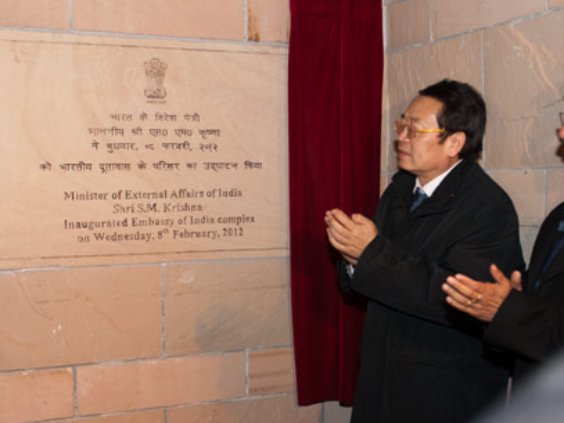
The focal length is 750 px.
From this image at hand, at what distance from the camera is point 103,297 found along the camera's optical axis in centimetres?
293

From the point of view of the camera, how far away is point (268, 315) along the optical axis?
10.6ft

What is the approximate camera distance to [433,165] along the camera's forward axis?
8.37 feet

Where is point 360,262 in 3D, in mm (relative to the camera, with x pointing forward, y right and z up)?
(2348, 248, -161)

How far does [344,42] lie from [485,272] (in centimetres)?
134

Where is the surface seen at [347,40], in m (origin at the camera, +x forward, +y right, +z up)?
(3.22, 0.28, 0.74)

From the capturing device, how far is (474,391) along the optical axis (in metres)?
2.37

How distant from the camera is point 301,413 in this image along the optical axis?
329 centimetres

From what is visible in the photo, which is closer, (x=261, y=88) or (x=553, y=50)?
(x=553, y=50)

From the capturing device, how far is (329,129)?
3214mm

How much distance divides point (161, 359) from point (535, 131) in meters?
1.69

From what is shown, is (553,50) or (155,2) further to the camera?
(155,2)

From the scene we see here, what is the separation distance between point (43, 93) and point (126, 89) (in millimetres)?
319

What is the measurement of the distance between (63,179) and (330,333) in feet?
4.24

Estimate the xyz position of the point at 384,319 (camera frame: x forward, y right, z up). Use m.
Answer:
(2.49, 0.34, -0.36)

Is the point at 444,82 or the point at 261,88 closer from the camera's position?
the point at 444,82

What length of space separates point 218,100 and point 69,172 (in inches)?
26.6

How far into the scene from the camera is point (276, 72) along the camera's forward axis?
3.21 metres

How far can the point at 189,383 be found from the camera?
3073 mm

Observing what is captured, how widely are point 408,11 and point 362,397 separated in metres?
1.66

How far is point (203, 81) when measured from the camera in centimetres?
307
